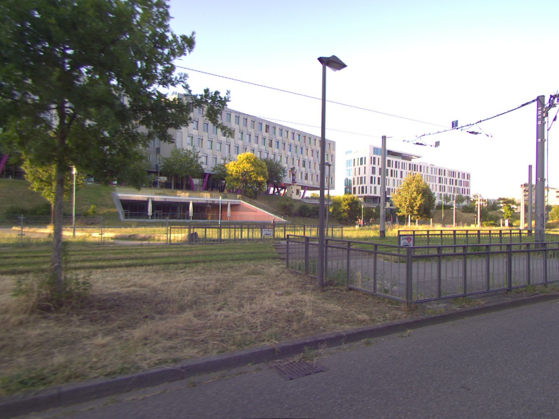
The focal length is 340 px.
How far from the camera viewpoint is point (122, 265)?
27.1ft

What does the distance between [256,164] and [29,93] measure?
6612cm

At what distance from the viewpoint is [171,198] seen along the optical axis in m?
61.1

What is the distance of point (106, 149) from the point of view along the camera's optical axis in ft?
20.0

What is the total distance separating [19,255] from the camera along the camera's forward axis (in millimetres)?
10050

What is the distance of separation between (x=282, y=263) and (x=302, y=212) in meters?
61.0

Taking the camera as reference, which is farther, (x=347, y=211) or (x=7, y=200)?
(x=347, y=211)

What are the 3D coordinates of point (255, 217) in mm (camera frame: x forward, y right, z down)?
(67533, -4776, 1582)

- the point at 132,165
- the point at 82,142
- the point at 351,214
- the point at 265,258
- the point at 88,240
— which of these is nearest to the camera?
the point at 82,142

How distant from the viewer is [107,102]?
405cm

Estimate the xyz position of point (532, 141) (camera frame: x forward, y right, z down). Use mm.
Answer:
(14060, 10438, -2707)

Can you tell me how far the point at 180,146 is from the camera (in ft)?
232

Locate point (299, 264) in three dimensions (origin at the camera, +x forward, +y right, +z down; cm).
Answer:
(823, 47, 128)

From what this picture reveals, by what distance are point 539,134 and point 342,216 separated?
62.6 meters

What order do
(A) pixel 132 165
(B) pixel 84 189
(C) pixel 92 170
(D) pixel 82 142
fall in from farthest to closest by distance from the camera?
(B) pixel 84 189, (A) pixel 132 165, (C) pixel 92 170, (D) pixel 82 142

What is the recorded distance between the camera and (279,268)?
820cm

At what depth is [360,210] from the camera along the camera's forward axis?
73.7 m

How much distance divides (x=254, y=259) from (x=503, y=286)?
19.3 feet

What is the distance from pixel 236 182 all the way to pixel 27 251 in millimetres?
56531

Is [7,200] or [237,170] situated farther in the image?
[237,170]

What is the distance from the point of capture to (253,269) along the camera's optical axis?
8.30 m

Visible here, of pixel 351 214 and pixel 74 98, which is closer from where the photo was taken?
pixel 74 98

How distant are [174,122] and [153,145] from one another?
81.1 metres
